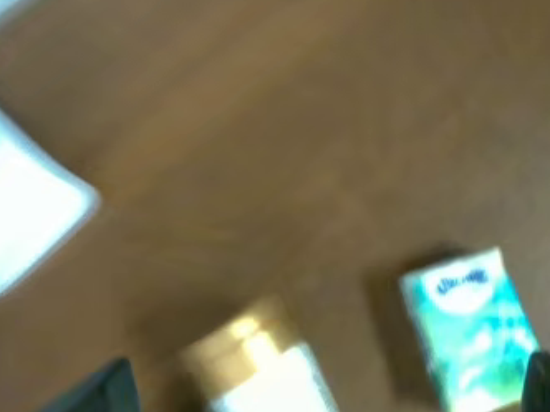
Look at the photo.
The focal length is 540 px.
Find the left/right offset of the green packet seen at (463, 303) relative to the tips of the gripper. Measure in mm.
65 millimeters to the right
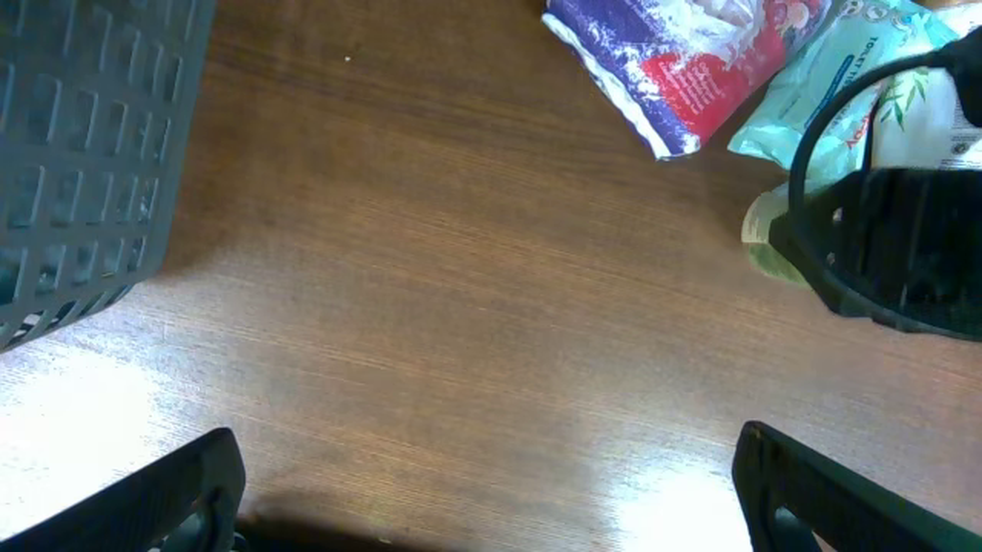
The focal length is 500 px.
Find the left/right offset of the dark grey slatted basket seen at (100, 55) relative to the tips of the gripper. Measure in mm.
182 millimeters to the left
